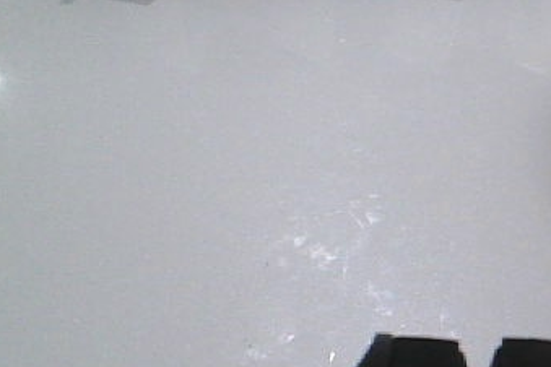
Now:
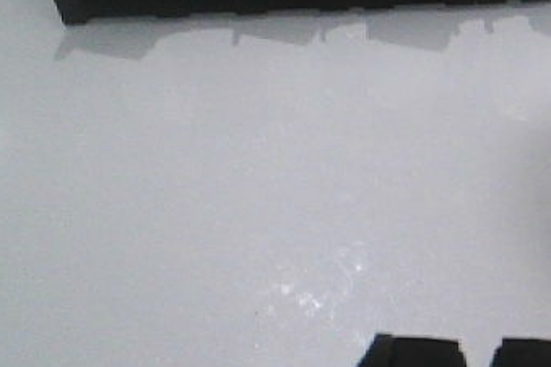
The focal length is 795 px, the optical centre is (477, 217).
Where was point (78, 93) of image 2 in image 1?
[86, 38]
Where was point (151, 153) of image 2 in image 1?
[161, 100]
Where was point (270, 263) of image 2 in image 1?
[282, 215]
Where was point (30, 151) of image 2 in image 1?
[36, 97]
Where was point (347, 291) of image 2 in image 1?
[361, 244]
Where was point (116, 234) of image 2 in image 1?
[124, 182]
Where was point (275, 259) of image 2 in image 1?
[287, 210]
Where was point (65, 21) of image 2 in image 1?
out of view
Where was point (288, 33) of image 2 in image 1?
out of view
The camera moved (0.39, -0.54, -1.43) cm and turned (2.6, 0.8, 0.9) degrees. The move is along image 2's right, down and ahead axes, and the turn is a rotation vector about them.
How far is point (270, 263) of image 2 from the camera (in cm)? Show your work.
Same point in image 1: (282, 215)
Lens distortion: small
Without the rotation = (282, 215) rotated by (-2.6, -0.8, -0.9) degrees = (270, 254)
Disparity in y = 254 - 263 = -9 px, too small to triangulate
Depth ≈ 42.9 cm
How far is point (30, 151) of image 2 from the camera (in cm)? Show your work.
Same point in image 1: (36, 97)
Lens distortion: small
Without the rotation = (36, 97) rotated by (-2.6, -0.8, -0.9) degrees = (22, 140)
Disparity in y = 140 - 151 = -11 px
Pixels from centre = 140 - 217 = -77 px
Depth = (focal length × move down - pixels from centre × move ahead) / disparity = (795 × (-0.54) - (-77) × (-1.43)) / (-11) = (-429.3 - 110.11) / (-11) = -539.41 / (-11) = 49.0 cm
